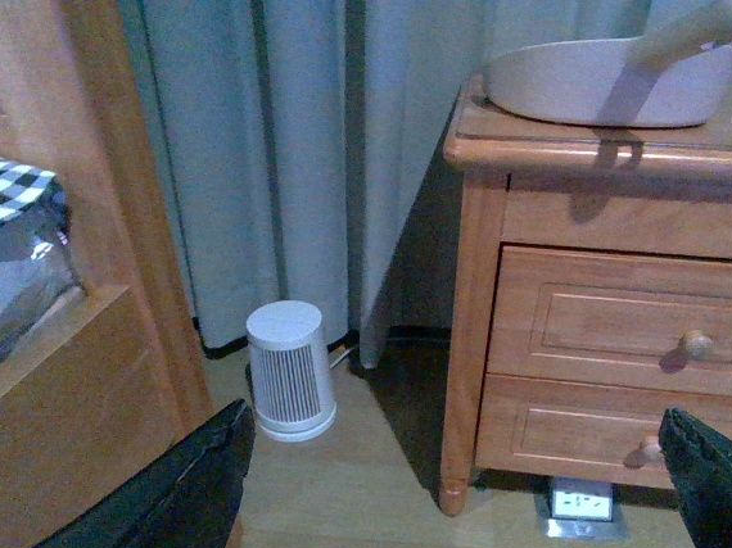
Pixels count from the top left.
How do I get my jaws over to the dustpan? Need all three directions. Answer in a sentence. Move 14.4 cm right, 2.7 cm up and 36.0 cm forward.
